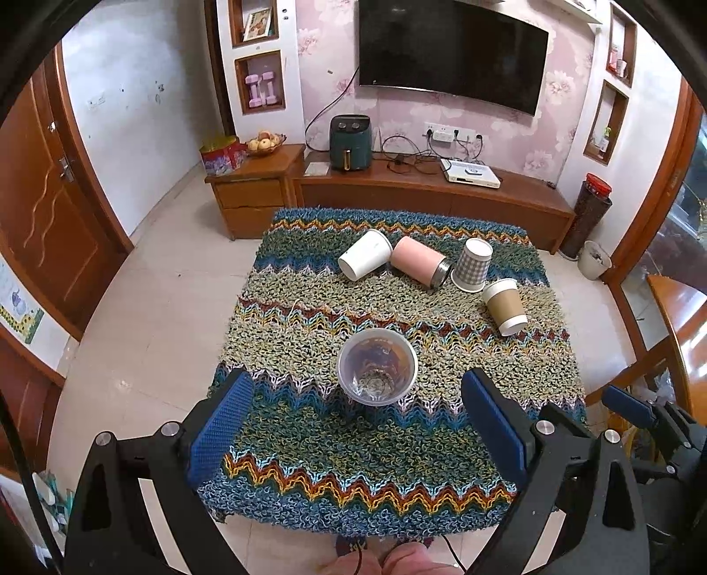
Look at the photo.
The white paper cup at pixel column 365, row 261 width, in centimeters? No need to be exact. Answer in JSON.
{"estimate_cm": 6}
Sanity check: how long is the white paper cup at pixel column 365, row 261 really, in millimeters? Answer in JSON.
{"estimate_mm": 102}
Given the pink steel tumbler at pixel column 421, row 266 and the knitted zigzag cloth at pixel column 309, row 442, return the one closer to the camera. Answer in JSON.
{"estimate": "knitted zigzag cloth"}
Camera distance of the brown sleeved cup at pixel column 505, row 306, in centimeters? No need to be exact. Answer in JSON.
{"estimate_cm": 41}
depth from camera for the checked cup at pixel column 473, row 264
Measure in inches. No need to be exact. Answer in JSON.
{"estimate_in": 18}
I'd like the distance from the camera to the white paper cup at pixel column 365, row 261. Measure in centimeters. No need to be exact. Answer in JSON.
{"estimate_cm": 48}
